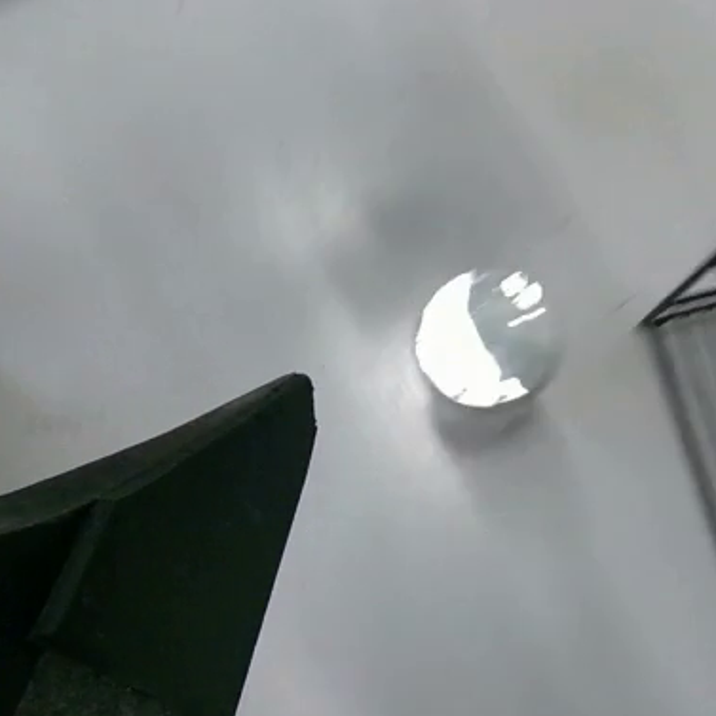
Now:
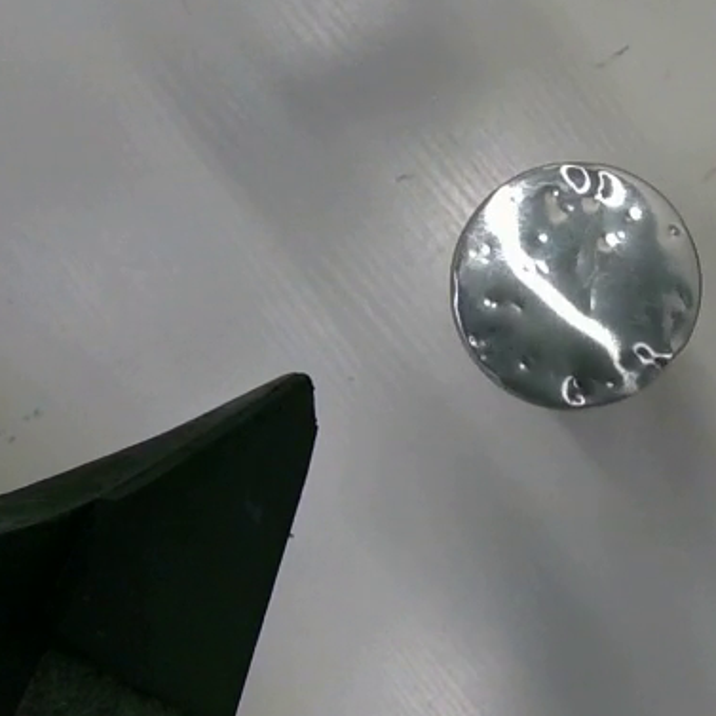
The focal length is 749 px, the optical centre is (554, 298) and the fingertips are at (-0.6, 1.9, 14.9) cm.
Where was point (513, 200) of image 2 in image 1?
[465, 282]
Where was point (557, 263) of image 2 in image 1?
[480, 323]
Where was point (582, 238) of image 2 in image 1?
[500, 315]
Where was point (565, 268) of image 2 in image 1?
[484, 328]
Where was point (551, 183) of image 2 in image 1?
[492, 283]
